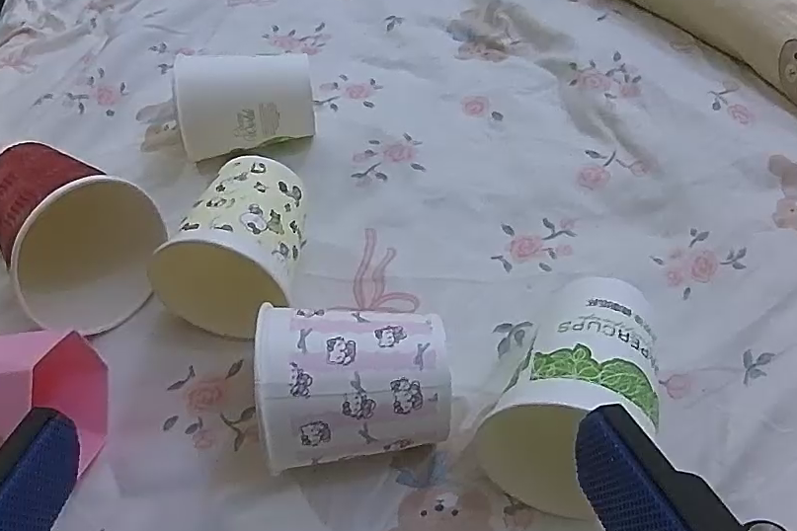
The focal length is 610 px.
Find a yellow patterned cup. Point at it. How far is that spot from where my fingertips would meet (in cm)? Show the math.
Where the fingertips would meet: at (331, 406), depth ≈ 12.9 cm
Yellow patterned cup: at (232, 253), depth ≈ 25.9 cm
Forward = object depth - fingertip depth = 25.9 - 12.9 = 13.0 cm
Right of the fingertips ≈ -4.1 cm
Down from the fingertips ≈ -3.1 cm
Distance = √(forward² + right² + down²) = √(13.0² + (-4.1)² + (-3.1)²) = 14.0 cm
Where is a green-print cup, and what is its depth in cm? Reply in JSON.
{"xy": [595, 346], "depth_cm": 20.5}
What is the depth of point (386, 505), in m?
0.231
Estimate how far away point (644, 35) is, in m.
0.397
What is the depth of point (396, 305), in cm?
30.1
